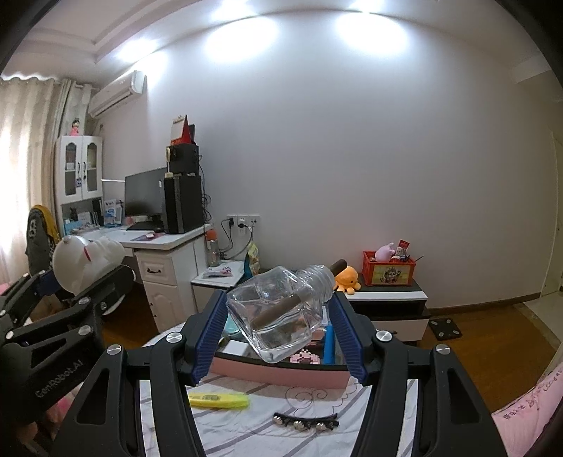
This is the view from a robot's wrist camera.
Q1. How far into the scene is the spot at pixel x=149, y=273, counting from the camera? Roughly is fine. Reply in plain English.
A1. Looking through the camera, the spot at pixel x=149, y=273 is about 1.1 meters away.

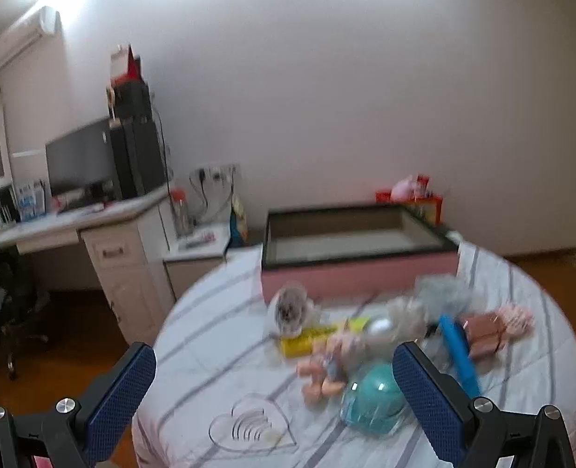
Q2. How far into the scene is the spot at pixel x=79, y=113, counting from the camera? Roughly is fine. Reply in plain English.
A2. Looking through the camera, the spot at pixel x=79, y=113 is about 1.3 meters away.

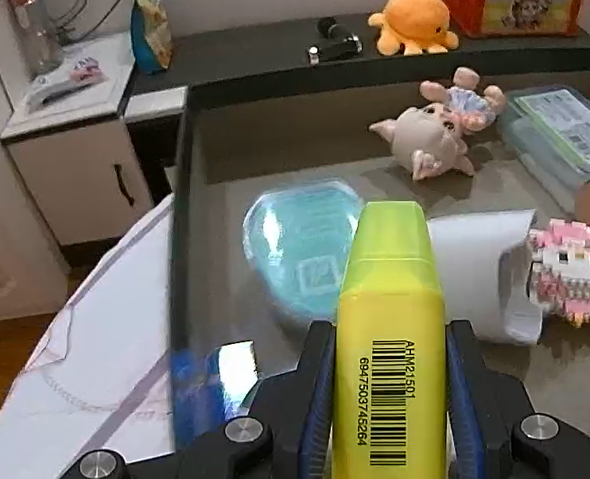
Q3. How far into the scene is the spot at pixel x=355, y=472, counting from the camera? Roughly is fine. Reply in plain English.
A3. Looking through the camera, the spot at pixel x=355, y=472 is about 0.1 meters away.

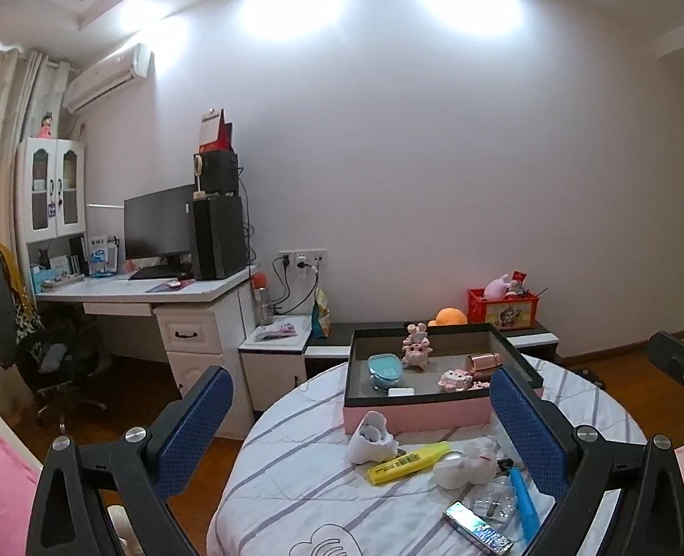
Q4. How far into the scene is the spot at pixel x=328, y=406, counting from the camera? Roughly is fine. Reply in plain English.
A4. Looking through the camera, the spot at pixel x=328, y=406 is about 0.4 meters away.

